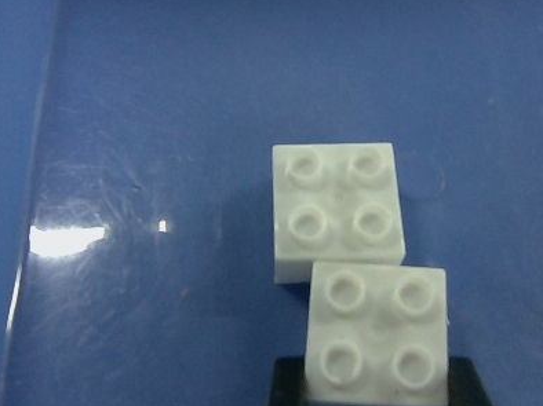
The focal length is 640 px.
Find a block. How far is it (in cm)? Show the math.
Pixel: (375, 357)
Edge pixels: (307, 336), (445, 343)
Span in the image = √((445 − 307)² + (343 − 336)²) = 138 px
Physical span ≈ 3.1 cm
Depth = focal length × physical span ÷ span in the image = 640 × 3.1 ÷ 138 = 14.4 cm
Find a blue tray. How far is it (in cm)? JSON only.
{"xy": [532, 13], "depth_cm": 22.1}
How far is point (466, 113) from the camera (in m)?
0.200
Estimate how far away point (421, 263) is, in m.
0.176
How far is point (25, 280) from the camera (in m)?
0.166
